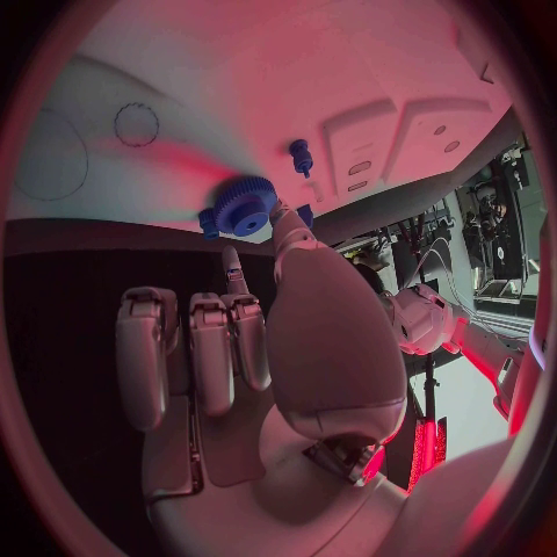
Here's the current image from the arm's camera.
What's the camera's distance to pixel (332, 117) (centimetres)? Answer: Approx. 7.6 cm
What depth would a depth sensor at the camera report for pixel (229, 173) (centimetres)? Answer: Approx. 10.5 cm
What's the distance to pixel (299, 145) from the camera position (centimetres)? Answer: Approx. 9.3 cm
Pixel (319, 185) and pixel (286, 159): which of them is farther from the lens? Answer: Pixel (319, 185)
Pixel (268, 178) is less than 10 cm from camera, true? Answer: No
